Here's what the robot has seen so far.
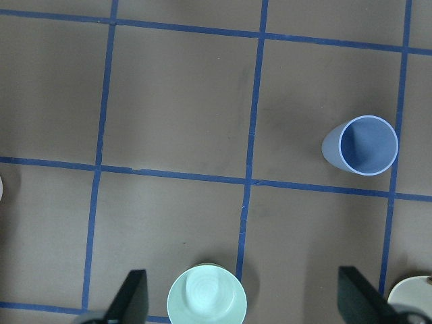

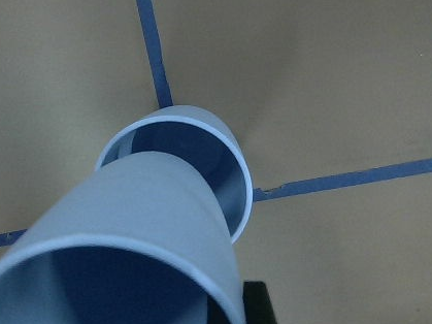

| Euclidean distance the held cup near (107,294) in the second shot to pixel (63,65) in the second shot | 18.5 cm |
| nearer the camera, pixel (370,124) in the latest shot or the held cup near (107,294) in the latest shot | the held cup near (107,294) in the latest shot |
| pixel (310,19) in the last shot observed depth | 30.6 cm |
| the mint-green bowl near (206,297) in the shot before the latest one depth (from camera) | 51.0 cm |
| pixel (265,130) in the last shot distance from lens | 32.8 cm |
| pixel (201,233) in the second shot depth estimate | 14.7 cm |
